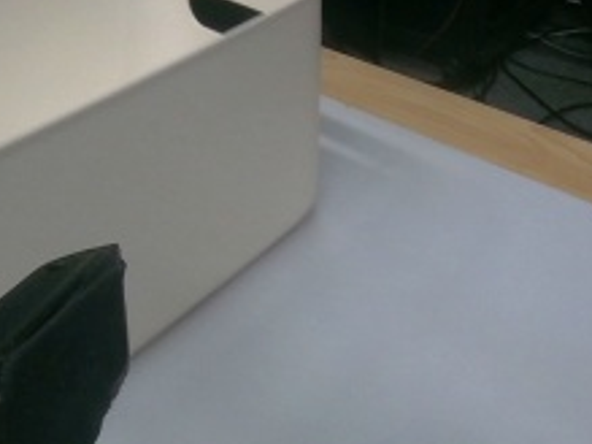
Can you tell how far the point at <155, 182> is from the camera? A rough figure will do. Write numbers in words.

Twenty-four centimetres

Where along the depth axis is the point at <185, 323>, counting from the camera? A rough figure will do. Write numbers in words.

Thirty-two centimetres

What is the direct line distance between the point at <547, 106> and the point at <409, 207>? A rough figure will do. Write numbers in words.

One hundred thirty-eight centimetres

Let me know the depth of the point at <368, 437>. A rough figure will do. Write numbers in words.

Twenty-six centimetres

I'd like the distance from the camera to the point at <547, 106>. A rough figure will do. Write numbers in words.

One hundred fifty-eight centimetres

